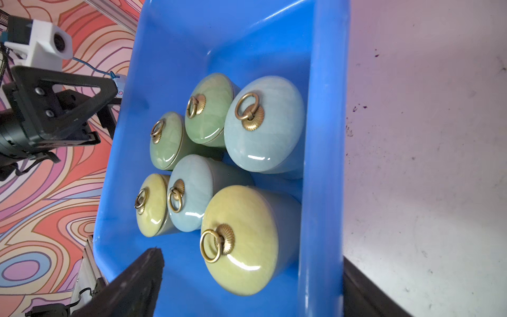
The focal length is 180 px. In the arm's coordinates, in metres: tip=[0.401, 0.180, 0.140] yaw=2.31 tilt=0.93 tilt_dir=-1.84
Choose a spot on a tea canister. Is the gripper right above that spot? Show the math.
Tea canister: at (235, 245)
Where the gripper would land: (315, 237)
Offset right in the image ≈ -0.029 m
Offset up in the image ≈ 0.001 m
Image right, in the arm's axes = (cos(yaw), sin(yaw)) = (cos(2.31), sin(2.31)) = (-0.674, 0.739)
Image up, in the arm's axes = (-sin(yaw), cos(yaw)) = (-0.739, -0.674)
Move = offset right · image right + offset up · image up = -0.029 · (-0.674, 0.739) + 0.001 · (-0.739, -0.674) = (0.019, -0.022) m
New position = tip + move = (0.401, 0.180) + (0.019, -0.022) = (0.420, 0.158) m
Distance to move = √(0.019² + (-0.022)²) = 0.029 m
Lined up (within 0.02 m)? 0.029 ≥ 0.02, so no
